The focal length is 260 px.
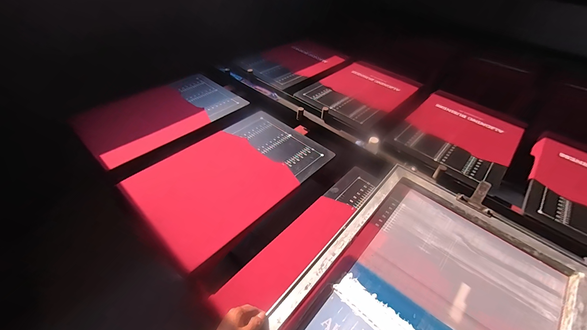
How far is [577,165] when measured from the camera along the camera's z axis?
3.065ft

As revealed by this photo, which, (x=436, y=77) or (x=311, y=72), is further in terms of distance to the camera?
(x=436, y=77)

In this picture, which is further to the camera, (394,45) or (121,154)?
(394,45)

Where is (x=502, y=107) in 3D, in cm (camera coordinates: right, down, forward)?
(127.7, -35.1, 157.2)

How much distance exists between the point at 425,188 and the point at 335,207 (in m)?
0.249

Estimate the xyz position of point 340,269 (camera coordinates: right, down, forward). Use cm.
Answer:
(10.5, 23.4, 57.3)

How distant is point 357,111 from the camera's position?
44.28 inches

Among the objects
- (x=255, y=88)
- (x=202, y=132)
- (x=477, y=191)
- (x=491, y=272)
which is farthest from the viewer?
(x=255, y=88)

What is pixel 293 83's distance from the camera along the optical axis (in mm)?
1273

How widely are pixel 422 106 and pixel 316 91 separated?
48.3cm

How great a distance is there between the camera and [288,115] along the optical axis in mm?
1158

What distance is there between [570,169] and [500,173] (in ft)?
0.949

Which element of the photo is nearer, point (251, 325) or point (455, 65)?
point (251, 325)

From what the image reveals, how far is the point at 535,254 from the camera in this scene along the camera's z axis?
0.580m

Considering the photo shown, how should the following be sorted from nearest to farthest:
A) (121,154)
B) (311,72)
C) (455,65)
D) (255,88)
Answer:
1. (121,154)
2. (255,88)
3. (311,72)
4. (455,65)

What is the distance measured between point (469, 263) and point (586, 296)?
19.3 cm

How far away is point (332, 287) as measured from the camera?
548 mm

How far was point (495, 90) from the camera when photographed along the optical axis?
1.510 metres

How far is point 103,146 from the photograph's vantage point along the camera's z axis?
43.56 inches

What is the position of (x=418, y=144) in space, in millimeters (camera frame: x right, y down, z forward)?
(470, -76, 964)

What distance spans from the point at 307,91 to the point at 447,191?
2.450ft

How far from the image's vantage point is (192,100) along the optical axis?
1.119 meters

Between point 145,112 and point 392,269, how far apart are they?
4.000 ft
